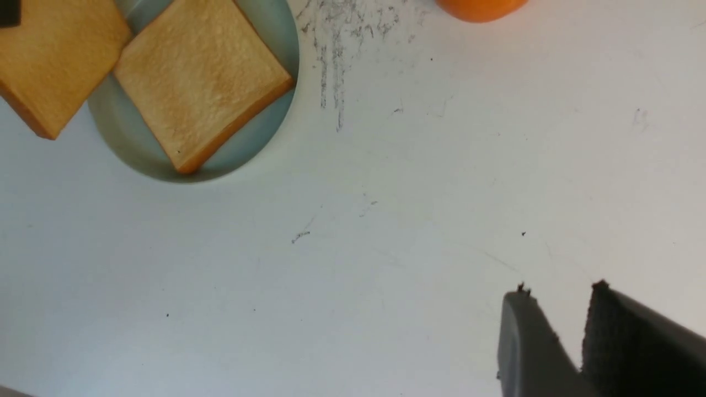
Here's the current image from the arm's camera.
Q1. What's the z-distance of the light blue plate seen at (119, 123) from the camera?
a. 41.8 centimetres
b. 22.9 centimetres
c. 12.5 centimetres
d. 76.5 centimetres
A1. a. 41.8 centimetres

